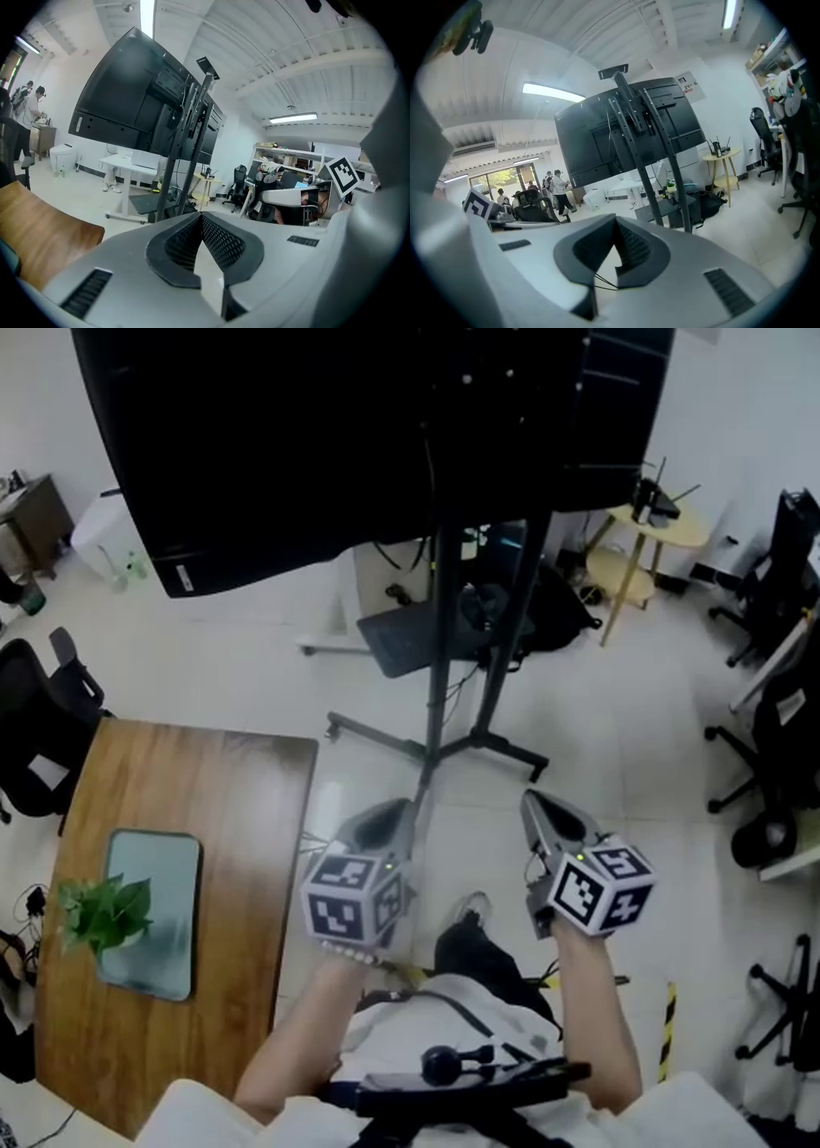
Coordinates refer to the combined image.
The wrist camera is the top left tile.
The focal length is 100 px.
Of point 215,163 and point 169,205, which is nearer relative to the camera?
point 169,205

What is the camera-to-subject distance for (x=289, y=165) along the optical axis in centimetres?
230.7

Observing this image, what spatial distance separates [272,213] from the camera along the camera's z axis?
1144 millimetres

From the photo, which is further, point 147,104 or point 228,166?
point 228,166

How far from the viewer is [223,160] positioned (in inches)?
101.01

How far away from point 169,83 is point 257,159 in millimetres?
3401

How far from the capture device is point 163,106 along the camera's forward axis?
513 mm

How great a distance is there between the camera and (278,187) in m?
1.136

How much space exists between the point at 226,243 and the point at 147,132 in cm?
59.6

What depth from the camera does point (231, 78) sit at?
5.975 feet

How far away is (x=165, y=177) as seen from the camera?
55.3 cm

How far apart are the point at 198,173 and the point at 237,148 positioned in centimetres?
157.6

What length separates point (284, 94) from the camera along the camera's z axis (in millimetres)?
1632

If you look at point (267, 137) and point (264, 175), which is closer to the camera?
point (264, 175)

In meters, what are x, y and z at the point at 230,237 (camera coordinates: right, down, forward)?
(0.021, 0.058, 0.062)

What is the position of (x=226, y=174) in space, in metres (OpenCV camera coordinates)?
(0.663, 0.356, 2.744)

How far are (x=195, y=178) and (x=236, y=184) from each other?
3.464 feet
